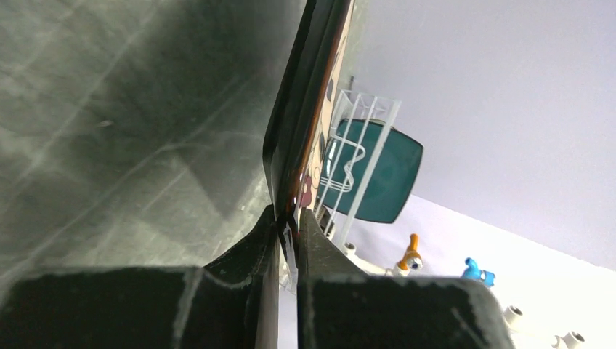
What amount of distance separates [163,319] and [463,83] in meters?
0.71

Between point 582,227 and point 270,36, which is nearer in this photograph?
point 270,36

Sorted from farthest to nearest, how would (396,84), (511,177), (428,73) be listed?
(511,177)
(396,84)
(428,73)

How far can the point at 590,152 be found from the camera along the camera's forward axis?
639 mm

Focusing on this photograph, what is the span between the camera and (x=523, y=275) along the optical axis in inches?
36.28

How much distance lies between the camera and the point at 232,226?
1.064 feet

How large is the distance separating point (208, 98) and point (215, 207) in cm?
10.6

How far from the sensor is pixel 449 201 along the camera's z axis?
982 mm

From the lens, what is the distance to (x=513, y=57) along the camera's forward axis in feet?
1.78

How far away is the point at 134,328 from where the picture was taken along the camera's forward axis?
30 millimetres

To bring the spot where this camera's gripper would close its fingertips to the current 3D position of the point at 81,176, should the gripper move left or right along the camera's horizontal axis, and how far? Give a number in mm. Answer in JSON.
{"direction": "left", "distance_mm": 85}

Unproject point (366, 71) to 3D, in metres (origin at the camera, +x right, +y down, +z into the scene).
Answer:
(0.132, -0.233, 0.695)

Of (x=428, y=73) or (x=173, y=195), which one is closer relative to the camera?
(x=173, y=195)

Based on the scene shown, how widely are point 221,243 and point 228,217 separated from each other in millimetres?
28

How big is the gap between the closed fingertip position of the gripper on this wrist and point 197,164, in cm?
9.5

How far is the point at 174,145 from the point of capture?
17.8 cm

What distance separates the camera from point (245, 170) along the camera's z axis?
30.3cm

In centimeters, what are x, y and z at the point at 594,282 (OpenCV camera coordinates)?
(84.8, 31.2, 91.6)

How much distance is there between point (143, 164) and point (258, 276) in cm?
11.8

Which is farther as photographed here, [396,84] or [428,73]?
[396,84]

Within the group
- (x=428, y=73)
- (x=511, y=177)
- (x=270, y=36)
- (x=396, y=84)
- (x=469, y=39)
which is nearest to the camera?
(x=270, y=36)

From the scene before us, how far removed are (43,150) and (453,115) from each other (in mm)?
737

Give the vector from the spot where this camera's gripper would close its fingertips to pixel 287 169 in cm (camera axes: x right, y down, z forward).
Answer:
(-0.1, -2.0, -3.7)

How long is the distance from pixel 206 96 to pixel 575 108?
0.68 meters

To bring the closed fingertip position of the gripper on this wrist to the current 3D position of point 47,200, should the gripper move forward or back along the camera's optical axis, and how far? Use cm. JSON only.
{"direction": "back", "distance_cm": 3.4}

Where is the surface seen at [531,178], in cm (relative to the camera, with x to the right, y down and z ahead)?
(55.1, 0.5, 76.4)

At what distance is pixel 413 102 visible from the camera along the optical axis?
717mm
